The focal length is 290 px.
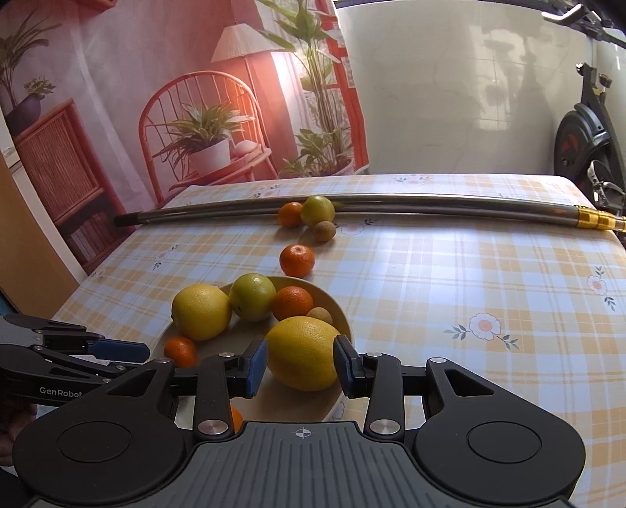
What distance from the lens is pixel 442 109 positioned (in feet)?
3.566

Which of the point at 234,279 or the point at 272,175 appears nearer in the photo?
the point at 234,279

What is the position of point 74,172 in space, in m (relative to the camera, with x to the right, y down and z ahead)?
(-0.617, -0.275, 0.585)

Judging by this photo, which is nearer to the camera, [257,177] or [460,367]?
[460,367]

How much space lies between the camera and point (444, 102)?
1.060 meters

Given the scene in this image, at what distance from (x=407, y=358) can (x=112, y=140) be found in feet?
2.793

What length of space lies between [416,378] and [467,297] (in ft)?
0.671

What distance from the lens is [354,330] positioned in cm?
26.0

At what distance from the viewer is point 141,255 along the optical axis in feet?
1.623

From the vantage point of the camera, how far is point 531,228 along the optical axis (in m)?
0.288

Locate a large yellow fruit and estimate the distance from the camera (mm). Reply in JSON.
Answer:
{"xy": [303, 351], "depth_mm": 194}

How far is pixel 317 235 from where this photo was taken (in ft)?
1.211

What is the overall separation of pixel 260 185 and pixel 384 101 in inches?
38.36

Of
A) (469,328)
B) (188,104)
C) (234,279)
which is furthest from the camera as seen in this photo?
(188,104)

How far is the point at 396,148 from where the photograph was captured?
130.8 cm

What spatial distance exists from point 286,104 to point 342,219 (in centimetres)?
73.7

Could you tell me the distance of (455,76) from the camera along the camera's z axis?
0.951 meters

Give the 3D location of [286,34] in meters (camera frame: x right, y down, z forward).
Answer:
(-0.048, -0.851, 0.780)
